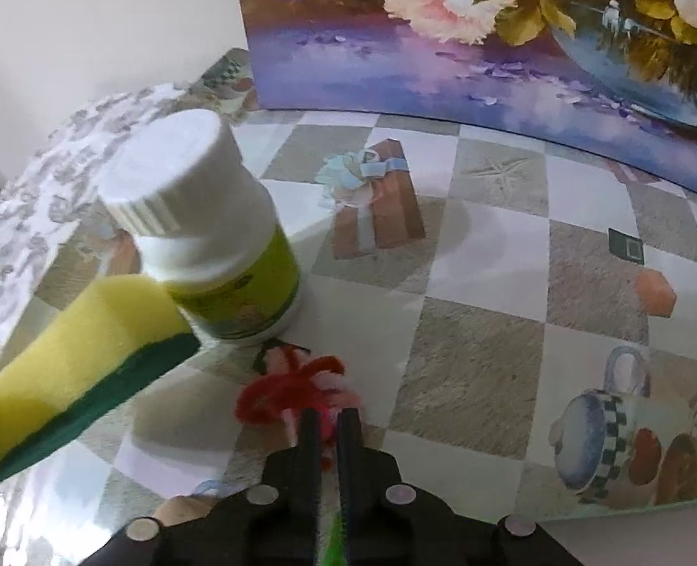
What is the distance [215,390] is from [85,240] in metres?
0.158

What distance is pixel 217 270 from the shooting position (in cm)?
13.2

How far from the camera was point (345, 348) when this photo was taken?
0.582 feet

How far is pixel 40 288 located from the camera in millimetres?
203

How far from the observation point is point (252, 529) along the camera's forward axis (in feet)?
0.221

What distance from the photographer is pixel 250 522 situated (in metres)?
0.068

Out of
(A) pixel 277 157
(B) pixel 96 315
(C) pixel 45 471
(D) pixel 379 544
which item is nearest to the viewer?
(D) pixel 379 544

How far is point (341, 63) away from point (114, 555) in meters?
0.302

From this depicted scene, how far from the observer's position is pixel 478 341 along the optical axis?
170mm

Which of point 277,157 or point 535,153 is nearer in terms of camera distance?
point 535,153

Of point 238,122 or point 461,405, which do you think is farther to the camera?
point 238,122

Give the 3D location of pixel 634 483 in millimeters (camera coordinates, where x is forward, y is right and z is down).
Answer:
(120, 130, 84)

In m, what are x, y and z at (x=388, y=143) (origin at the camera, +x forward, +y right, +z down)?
(0.256, 0.029, -0.097)

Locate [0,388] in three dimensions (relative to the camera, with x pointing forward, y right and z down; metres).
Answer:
(0.086, -0.115, 0.032)

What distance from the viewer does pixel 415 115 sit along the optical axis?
0.881 ft

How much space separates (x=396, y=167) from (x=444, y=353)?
128 millimetres

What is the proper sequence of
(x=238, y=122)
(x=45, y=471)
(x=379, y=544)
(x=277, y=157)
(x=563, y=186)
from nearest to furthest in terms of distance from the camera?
(x=379, y=544) < (x=45, y=471) < (x=563, y=186) < (x=277, y=157) < (x=238, y=122)

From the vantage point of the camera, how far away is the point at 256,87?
29.1 centimetres

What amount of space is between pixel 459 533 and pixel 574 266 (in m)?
0.166

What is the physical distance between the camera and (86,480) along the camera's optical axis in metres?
0.151

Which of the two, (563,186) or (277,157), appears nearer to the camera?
(563,186)

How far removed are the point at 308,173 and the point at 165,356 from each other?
17.6cm

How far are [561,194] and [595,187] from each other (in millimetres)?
31
